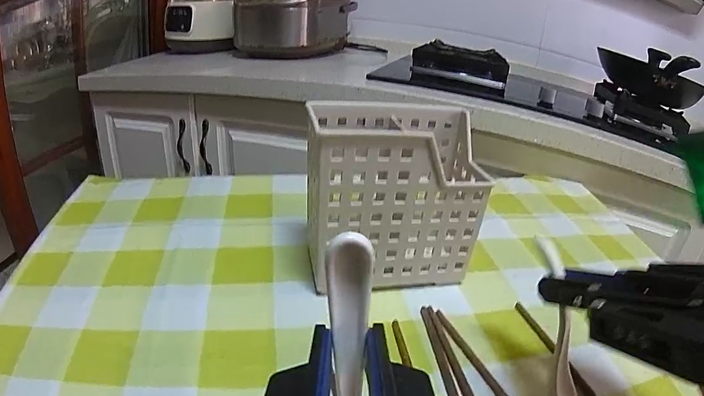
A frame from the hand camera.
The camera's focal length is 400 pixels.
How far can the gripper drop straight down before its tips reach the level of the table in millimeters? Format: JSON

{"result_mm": 133}

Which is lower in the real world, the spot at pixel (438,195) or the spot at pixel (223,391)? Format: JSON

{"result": "spot at pixel (223,391)"}

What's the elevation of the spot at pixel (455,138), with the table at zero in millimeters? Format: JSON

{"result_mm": 119}

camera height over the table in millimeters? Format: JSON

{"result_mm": 233}

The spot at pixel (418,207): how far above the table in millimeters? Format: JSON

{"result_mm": 86}

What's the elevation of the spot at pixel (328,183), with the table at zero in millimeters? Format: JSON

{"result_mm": 109}

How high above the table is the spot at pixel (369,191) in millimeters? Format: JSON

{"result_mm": 101}

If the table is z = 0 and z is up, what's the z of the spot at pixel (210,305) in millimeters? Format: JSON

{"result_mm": 0}

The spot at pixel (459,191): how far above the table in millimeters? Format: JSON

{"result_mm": 101}

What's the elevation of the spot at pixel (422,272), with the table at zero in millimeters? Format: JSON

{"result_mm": 18}

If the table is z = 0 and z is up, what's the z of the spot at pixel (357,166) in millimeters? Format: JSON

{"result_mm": 121}

